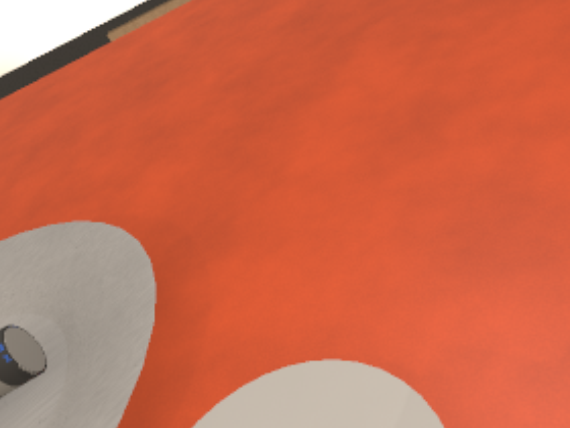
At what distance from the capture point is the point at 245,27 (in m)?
0.444

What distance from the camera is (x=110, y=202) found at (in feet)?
1.013

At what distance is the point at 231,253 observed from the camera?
0.726ft

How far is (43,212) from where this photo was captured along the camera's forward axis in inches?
13.33

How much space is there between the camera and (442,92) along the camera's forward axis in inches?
9.52

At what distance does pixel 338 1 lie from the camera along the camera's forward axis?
15.67 inches

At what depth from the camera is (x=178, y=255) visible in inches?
9.38

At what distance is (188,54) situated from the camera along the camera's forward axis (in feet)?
1.493

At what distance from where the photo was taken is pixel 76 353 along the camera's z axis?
20.7 cm
